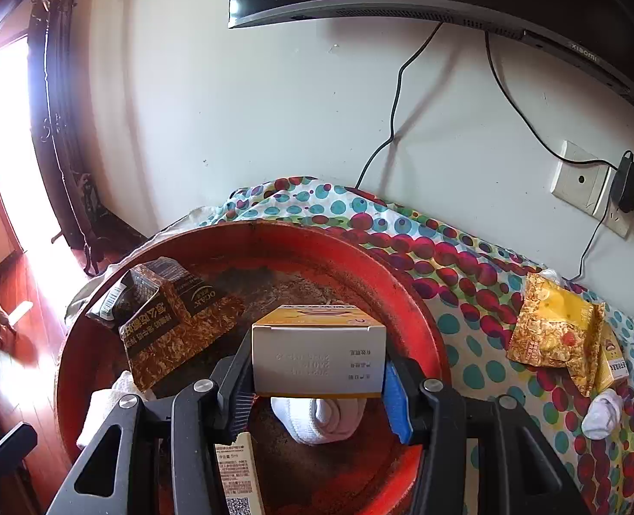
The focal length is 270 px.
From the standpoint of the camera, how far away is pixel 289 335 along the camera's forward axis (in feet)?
0.299

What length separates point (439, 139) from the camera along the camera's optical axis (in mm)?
329

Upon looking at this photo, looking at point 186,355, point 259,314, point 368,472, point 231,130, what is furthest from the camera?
point 231,130

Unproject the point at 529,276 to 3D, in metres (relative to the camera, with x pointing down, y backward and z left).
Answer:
(0.020, -0.240, -0.254)

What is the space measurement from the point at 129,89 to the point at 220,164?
62.9cm

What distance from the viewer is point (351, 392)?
0.087 m

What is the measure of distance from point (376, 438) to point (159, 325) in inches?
6.91

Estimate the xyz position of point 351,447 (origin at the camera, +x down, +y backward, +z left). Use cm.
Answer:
(12.9, -14.6, -2.3)

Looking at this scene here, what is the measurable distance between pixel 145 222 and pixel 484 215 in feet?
4.481

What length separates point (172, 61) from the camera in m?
0.500

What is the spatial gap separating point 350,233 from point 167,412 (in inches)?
12.50

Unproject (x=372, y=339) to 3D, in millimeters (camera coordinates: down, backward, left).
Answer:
(30, -91, -20)

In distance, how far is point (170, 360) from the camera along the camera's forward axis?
161 millimetres

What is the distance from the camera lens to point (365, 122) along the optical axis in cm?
37.9

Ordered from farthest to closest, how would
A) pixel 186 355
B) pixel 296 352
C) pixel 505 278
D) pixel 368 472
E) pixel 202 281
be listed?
pixel 505 278
pixel 202 281
pixel 186 355
pixel 368 472
pixel 296 352

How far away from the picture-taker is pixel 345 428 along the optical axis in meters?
0.132

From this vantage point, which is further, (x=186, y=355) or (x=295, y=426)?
(x=186, y=355)

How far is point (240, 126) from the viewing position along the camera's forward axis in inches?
20.09

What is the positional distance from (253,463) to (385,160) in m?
0.418

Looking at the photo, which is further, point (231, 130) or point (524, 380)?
point (231, 130)

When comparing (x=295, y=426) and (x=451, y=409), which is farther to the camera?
(x=295, y=426)

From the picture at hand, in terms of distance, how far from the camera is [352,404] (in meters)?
0.138

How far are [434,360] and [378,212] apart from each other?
24.5 centimetres
